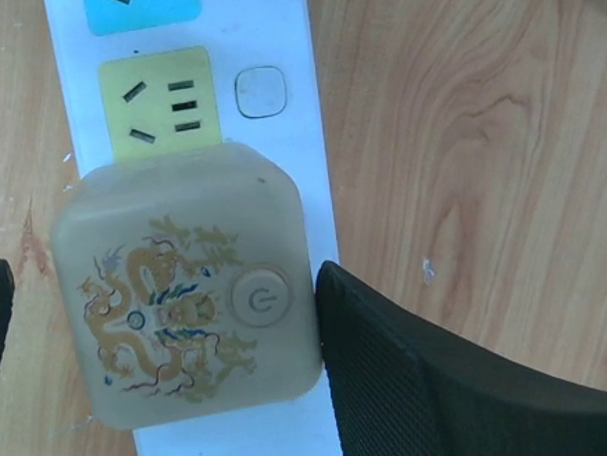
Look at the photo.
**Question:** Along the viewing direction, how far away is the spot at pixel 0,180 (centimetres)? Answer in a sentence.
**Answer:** Looking through the camera, the spot at pixel 0,180 is about 19.6 centimeters away.

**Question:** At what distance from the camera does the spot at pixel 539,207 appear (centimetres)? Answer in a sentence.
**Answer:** Along the camera's viewing axis, the spot at pixel 539,207 is 25.2 centimeters out.

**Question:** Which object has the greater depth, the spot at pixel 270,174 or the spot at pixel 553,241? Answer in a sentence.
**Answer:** Comparing how far the spot at pixel 270,174 and the spot at pixel 553,241 are from the camera, the farther is the spot at pixel 553,241.

